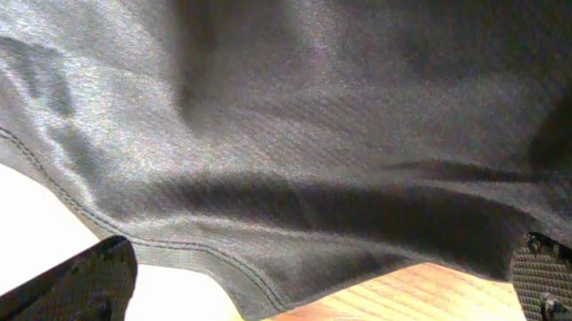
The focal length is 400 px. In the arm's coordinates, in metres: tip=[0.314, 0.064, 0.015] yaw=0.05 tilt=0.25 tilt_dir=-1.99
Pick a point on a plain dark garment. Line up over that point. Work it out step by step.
Plain dark garment: pixel (325, 84)
Spot straight below the gripper: (333, 168)
Gap right in the image ≈ -0.004 m
Gap up in the image ≈ 0.028 m
Image right, in the arm's axes = (cos(yaw), sin(yaw)) = (cos(0.05), sin(0.05)) = (0.999, 0.050)
Image up, in the arm's axes = (-sin(yaw), cos(yaw)) = (-0.050, 0.999)
Move = gap right * image right + gap up * image up = -0.004 * (0.999, 0.050) + 0.028 * (-0.050, 0.999) = (-0.005, 0.028) m
Goal = tip + move = (0.314, 0.064) + (-0.005, 0.028) = (0.309, 0.092) m
Distance to move = sqrt((-0.005)^2 + 0.028^2) = 0.028 m
Lined up before moving (within 0.02 m)? 0.028 >= 0.02, so no
